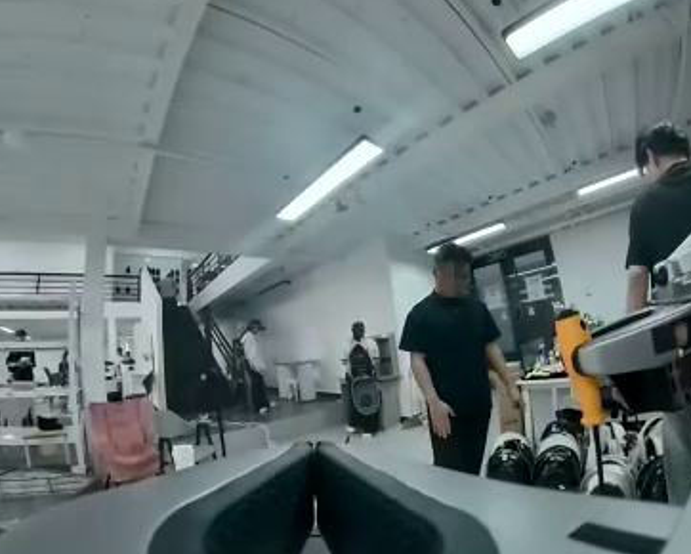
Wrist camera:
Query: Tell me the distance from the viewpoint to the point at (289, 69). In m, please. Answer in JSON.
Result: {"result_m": 1.62}
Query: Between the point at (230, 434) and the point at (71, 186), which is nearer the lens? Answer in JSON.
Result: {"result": "point at (71, 186)"}
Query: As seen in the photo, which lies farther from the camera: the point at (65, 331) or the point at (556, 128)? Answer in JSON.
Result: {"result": "point at (65, 331)"}
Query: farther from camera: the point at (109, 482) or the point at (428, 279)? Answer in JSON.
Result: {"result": "point at (428, 279)"}
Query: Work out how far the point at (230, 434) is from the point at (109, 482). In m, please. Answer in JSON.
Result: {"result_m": 1.49}
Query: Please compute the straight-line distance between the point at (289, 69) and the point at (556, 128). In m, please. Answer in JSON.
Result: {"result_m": 2.55}
